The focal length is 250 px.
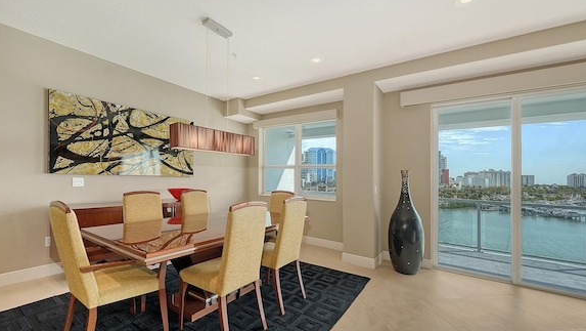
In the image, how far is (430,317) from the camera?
2233 mm

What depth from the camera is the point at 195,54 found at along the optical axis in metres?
3.10

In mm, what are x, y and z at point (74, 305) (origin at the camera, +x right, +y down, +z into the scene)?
(-1541, 987, 1655)

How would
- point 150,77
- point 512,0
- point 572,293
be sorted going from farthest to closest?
point 150,77 → point 572,293 → point 512,0

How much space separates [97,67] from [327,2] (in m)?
3.05

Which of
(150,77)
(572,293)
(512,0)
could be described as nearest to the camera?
(512,0)

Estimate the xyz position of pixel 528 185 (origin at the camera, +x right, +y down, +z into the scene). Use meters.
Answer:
(2.78, 0.25, 3.02)

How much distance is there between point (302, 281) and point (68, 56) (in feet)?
12.8

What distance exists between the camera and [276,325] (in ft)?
6.68

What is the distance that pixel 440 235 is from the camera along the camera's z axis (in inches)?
138

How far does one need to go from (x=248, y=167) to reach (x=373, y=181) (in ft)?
9.76

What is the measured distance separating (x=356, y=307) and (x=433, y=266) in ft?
5.61

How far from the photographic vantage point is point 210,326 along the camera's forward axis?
6.56 ft

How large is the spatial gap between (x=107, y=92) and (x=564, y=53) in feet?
17.6

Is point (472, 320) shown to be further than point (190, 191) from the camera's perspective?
No

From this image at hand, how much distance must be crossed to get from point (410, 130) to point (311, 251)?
244 centimetres

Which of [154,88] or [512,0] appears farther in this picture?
[154,88]

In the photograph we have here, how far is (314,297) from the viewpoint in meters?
2.51

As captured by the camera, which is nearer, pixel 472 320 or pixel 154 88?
pixel 472 320

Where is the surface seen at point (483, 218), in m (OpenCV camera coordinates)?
(2.53, 0.72, 3.36)

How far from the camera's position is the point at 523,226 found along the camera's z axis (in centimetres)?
301

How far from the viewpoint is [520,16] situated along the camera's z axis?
2388 millimetres

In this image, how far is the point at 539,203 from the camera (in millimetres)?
2966
